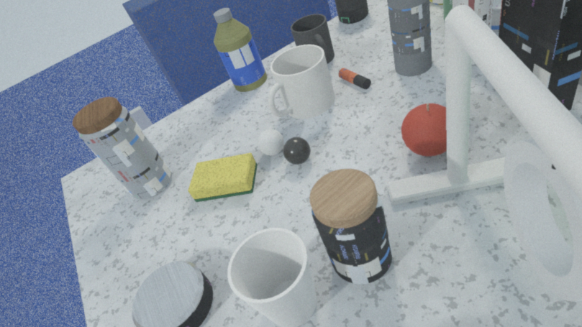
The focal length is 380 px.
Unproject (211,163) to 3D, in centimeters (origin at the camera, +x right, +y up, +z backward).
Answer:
(-11.8, 0.0, -56.7)

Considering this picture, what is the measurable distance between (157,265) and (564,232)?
0.464m

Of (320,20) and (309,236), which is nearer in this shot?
(309,236)

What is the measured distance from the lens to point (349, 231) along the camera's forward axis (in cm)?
32.9

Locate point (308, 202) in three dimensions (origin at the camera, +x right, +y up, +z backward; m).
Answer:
(0.024, -0.051, -0.496)

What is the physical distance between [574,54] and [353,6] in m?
0.455

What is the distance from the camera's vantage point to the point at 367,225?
0.329 metres

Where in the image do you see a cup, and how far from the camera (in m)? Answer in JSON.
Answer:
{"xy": [273, 274], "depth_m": 0.408}

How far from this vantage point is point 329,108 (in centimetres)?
62.4

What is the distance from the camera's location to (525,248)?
285mm

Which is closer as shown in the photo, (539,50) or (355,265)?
(355,265)

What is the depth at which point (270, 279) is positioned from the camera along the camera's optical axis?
0.408 metres

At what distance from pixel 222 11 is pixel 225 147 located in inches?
9.49

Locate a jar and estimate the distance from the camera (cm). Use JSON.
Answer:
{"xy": [122, 147], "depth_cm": 52.4}

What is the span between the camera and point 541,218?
283 millimetres

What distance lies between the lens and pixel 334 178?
0.353 m

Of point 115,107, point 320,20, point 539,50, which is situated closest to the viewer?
point 539,50

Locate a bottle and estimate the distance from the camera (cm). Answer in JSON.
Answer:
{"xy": [238, 52], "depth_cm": 68.2}

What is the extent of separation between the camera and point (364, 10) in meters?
0.796

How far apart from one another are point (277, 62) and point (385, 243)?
1.223 feet

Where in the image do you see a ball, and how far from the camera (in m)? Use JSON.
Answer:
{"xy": [296, 150], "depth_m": 0.523}
